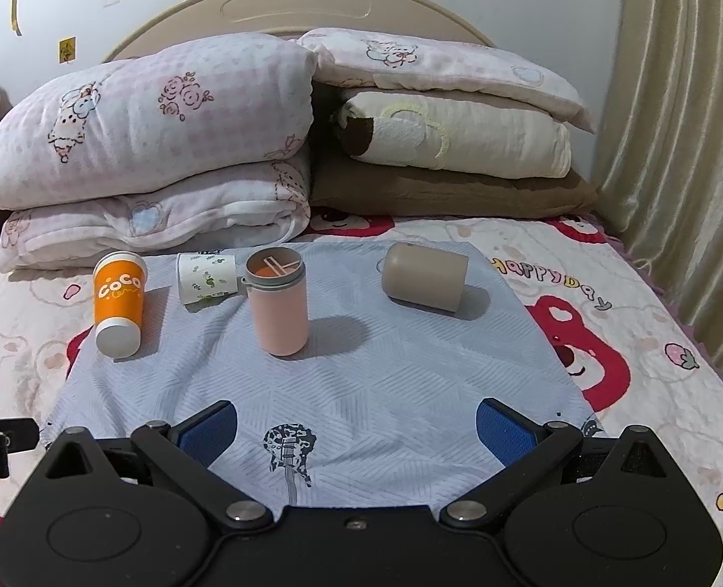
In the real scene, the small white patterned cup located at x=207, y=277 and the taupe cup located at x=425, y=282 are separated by 0.27 meters, point to point.
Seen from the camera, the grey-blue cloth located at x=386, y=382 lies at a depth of 0.39 meters.
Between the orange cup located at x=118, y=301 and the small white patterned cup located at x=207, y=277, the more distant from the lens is the small white patterned cup.
